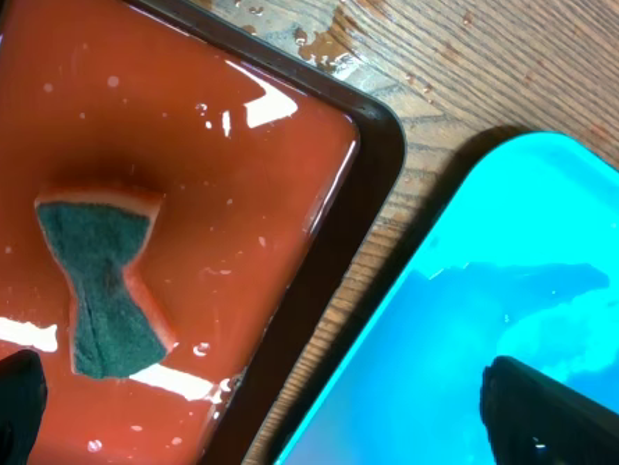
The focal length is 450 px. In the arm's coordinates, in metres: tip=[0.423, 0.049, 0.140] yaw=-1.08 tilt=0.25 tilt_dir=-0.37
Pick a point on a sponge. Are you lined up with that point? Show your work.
Sponge: at (98, 220)
Going straight down, the gripper lands at: (208, 201)
Gap right in the image ≈ -0.048 m
Gap up in the image ≈ 0.001 m
Image right, in the arm's axes = (cos(yaw), sin(yaw)) = (cos(-1.08), sin(-1.08)) = (0.471, -0.882)
Image up, in the arm's axes = (-sin(yaw), cos(yaw)) = (0.882, 0.471)
Move = gap right · image right + gap up · image up = -0.048 · (0.471, -0.882) + 0.001 · (0.882, 0.471) = (-0.022, 0.043) m
New position = tip + move = (0.423, 0.049) + (-0.022, 0.043) = (0.401, 0.092) m
Length of the move = √((-0.022)² + 0.043²) = 0.048 m
Lined up (within 0.02 m)? 0.048 ≥ 0.02, so no
